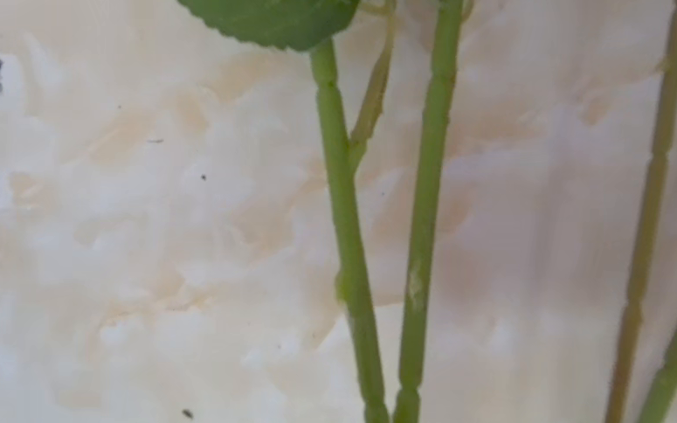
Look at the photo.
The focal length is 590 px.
In this picture, how far from the camera is the point at (563, 191)? Roughly is fine. Reply in plain English. Estimated at 13 cm.
I want to know how far the point at (556, 260) is from the camera. Roughly is fine. Reply in plain English. Depth: 13 cm.
whether the point at (663, 86) is farther from the viewer than the point at (43, 161)
Answer yes or no. no
Could you estimate how far the point at (593, 349) is from the camera? Roughly is fine. Reply in plain English. Roughly 13 cm.
Taking depth into account, what's the distance between the point at (556, 260) and the point at (663, 86)? Roughly is fine. Reply in plain English. Around 4 cm.
